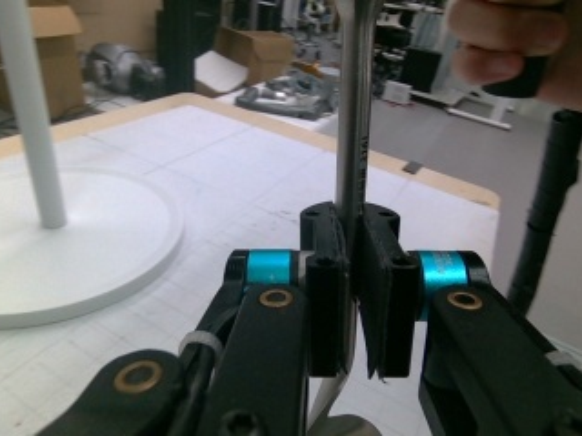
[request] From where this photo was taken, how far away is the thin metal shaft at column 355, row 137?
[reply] Approximately 0.100 m.
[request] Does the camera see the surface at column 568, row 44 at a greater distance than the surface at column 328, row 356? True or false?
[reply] True.
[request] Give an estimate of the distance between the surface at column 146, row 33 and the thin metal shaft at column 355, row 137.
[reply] Approximately 3.416 m.
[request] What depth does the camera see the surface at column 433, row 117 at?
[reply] Approximately 2.911 m.
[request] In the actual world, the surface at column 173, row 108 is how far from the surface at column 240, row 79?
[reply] Approximately 1.936 m.
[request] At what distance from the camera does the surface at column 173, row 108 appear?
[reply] Approximately 0.641 m.
